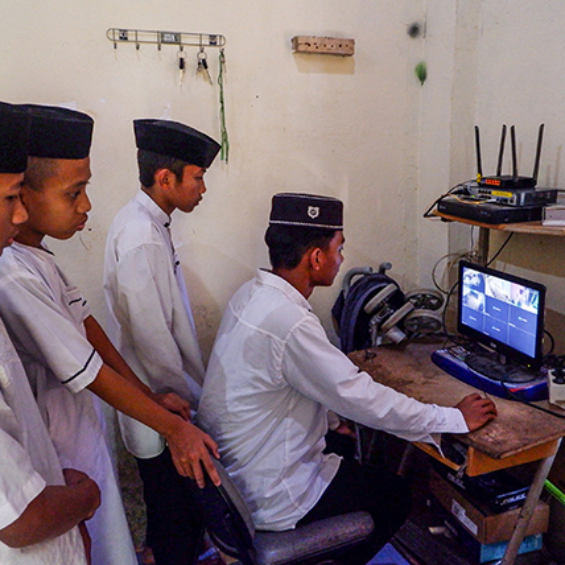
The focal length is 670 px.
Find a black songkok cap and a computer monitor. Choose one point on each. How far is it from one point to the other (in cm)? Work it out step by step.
Black songkok cap: pixel (176, 141), depth: about 194.5 cm
Computer monitor: pixel (502, 312), depth: about 198.0 cm
Offset in the image plane: about 108.4 cm
Depth offset = 198.0 - 194.5 = 3.5 cm
Total distance = sqrt(offset in the image plane^2 + depth offset^2) = sqrt(108.4^2 + 3.5^2) = 108.5 cm
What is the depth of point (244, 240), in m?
2.49
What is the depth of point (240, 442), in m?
1.71
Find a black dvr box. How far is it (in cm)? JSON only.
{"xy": [487, 210], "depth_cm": 195.9}
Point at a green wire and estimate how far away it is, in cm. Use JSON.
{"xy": [222, 111], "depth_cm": 234.6}
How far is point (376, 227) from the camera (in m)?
2.70
